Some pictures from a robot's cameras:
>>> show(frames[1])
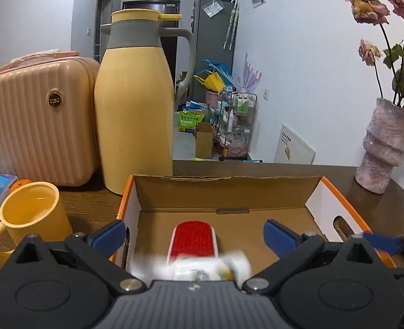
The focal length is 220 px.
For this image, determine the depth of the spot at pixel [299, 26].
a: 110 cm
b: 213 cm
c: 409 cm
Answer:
a: 110 cm
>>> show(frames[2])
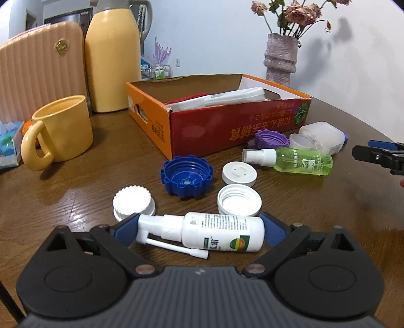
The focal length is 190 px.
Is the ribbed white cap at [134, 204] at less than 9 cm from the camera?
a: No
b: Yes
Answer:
a: No
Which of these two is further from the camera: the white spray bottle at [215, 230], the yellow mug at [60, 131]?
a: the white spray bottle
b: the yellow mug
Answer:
b: the yellow mug
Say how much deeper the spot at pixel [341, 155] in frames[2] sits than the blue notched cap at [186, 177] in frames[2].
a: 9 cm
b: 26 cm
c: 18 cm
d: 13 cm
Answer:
a: 9 cm
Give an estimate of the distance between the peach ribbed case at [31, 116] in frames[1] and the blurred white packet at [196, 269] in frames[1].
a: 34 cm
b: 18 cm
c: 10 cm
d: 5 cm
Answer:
a: 34 cm
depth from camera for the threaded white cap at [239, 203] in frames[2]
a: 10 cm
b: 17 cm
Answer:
b: 17 cm
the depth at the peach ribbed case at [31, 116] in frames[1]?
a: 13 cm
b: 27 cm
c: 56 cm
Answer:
b: 27 cm
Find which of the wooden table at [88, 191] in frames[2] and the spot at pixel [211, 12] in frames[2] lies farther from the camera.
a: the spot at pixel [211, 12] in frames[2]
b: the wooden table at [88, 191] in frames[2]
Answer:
a: the spot at pixel [211, 12] in frames[2]
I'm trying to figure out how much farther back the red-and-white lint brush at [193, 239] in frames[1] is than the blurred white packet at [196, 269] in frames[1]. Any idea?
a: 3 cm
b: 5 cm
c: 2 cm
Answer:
b: 5 cm
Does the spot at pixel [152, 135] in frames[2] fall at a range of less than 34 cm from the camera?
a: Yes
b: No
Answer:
a: Yes
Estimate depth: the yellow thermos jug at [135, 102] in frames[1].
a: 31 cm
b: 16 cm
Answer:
a: 31 cm
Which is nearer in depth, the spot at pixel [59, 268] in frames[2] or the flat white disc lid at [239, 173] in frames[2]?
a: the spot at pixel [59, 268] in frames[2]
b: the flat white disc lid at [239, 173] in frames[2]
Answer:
a: the spot at pixel [59, 268] in frames[2]
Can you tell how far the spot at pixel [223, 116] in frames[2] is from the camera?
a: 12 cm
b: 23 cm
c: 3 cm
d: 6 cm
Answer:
b: 23 cm
